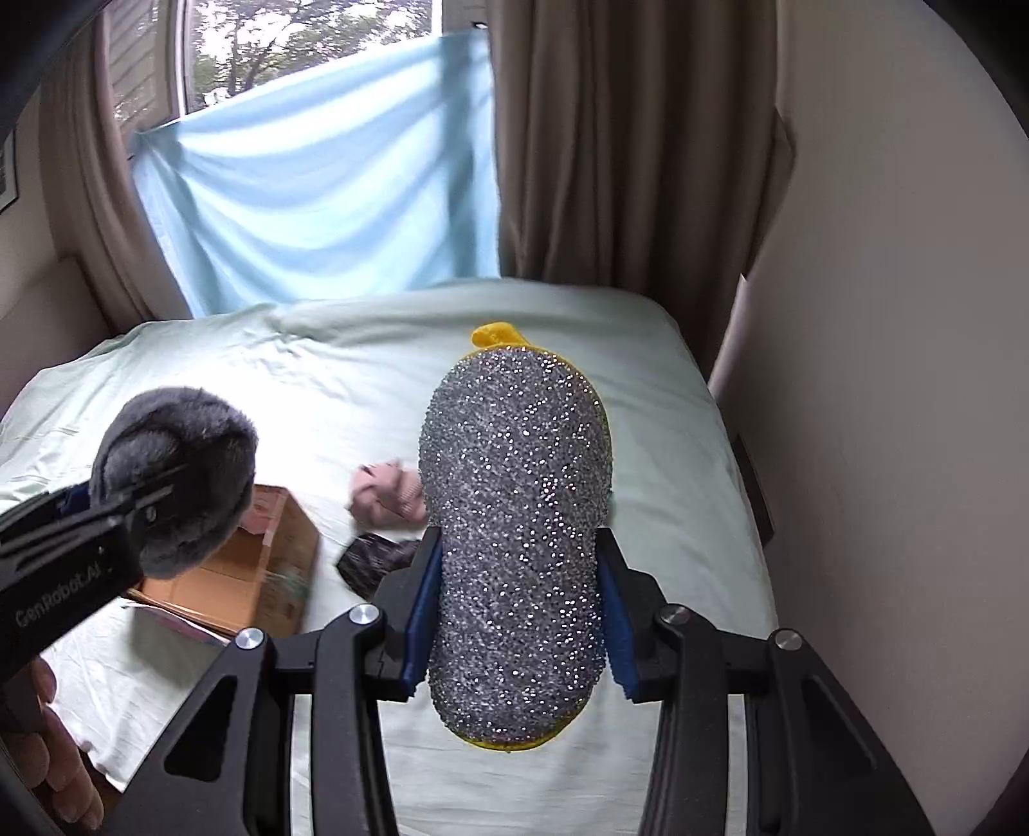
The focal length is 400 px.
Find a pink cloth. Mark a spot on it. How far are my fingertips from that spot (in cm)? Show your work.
Where the fingertips would meet: pixel (518, 548), depth ~ 12.9 cm
Pink cloth: pixel (387, 498), depth ~ 42.1 cm
Ahead = object depth - fingertip depth = 42.1 - 12.9 = 29.2 cm
Right of the fingertips ~ -14.3 cm
Down from the fingertips ~ 2.9 cm
Straight-line distance = sqrt(ahead**2 + right**2 + down**2) = sqrt(29.2**2 + (-14.3)**2 + 2.9**2) = 32.6 cm
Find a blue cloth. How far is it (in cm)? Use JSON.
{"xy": [345, 178], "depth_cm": 76.4}
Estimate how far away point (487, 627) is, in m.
0.084
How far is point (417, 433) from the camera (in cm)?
52.4
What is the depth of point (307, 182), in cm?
75.7
